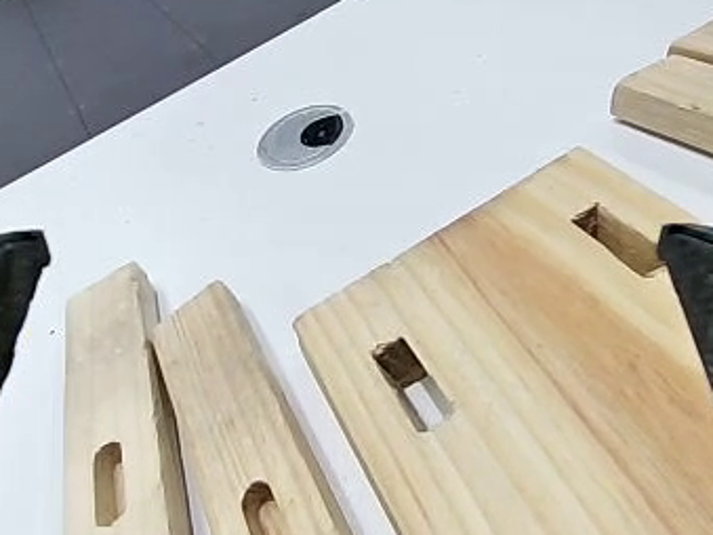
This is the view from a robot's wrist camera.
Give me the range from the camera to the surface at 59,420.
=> Roughly 296 millimetres from the viewpoint.
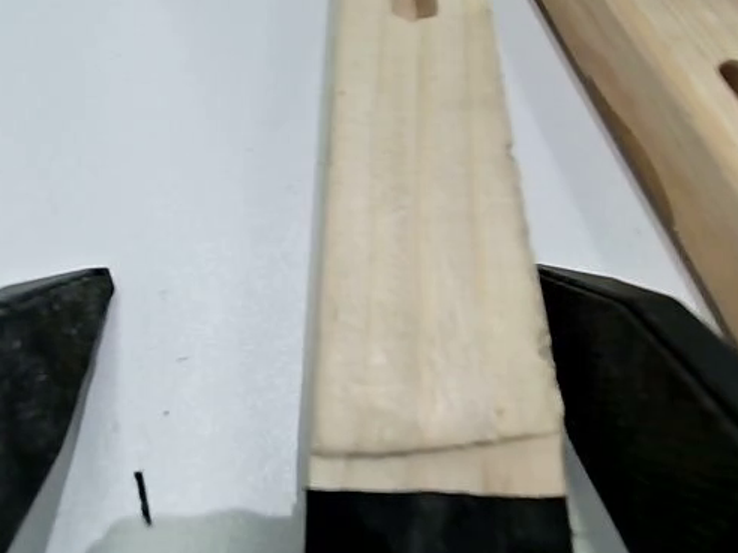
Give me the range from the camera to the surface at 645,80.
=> Roughly 111 millimetres from the viewpoint.
